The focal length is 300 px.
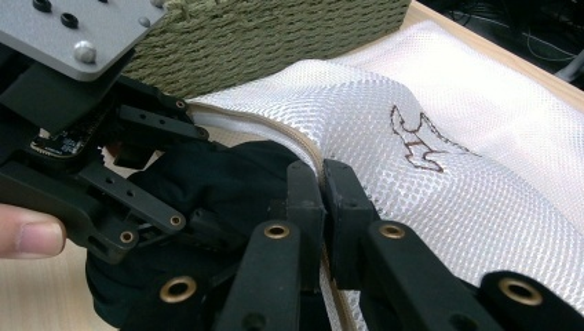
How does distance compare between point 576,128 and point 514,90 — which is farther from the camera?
point 514,90

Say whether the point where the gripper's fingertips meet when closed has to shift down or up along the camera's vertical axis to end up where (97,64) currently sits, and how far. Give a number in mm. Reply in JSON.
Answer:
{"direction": "up", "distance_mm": 38}

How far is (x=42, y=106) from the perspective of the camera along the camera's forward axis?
10.3cm

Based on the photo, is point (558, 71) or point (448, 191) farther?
point (558, 71)

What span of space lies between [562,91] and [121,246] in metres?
0.460

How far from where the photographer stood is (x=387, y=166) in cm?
18.0

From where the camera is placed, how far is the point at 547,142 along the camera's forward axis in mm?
297

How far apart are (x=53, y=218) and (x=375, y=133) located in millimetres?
165

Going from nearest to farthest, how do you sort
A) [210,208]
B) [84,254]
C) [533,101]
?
[210,208]
[84,254]
[533,101]

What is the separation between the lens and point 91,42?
0.311 feet

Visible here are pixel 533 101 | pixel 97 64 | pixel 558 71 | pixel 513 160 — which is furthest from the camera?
pixel 558 71

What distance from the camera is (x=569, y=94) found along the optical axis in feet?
1.126

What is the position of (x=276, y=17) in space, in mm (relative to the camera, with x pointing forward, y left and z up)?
(283, 15, 140)

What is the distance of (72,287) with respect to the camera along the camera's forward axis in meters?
0.219

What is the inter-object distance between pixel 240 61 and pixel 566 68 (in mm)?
1600

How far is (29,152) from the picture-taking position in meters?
0.114

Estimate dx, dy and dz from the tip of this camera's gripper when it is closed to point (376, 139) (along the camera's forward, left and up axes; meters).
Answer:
(0.070, -0.043, 0.022)

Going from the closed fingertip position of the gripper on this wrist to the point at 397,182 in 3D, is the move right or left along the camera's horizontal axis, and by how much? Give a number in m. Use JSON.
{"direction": "right", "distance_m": 0.054}

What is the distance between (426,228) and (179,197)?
13.4 centimetres

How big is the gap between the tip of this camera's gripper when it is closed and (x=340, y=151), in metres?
0.058

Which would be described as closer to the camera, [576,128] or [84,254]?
[84,254]

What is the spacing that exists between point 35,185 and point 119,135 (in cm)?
5.1

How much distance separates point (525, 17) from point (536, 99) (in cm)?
141.3

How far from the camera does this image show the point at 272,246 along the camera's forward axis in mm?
66

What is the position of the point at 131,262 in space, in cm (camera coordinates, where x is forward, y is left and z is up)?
(13.3, 7.1, -4.3)

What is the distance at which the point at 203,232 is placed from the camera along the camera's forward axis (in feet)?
0.411

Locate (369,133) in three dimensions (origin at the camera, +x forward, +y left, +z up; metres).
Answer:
(0.180, -0.047, 0.019)
